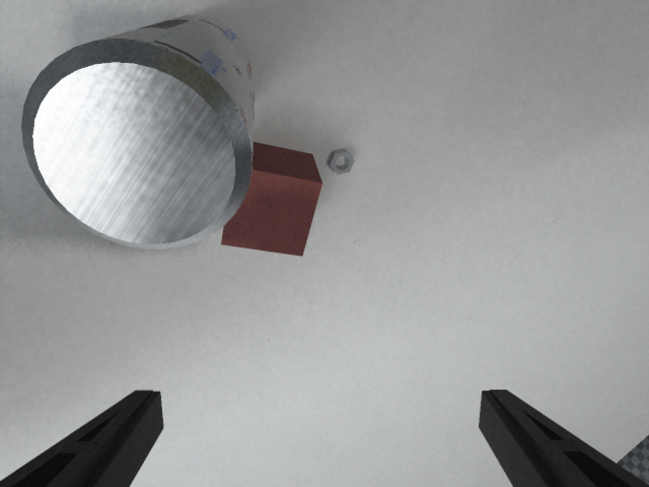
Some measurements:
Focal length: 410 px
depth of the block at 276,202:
21 cm
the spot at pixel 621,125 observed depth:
26 cm
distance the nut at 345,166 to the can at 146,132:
16 cm
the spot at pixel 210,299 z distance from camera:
29 cm
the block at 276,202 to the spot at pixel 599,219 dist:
24 cm
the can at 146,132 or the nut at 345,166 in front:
the can
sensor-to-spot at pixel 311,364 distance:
33 cm
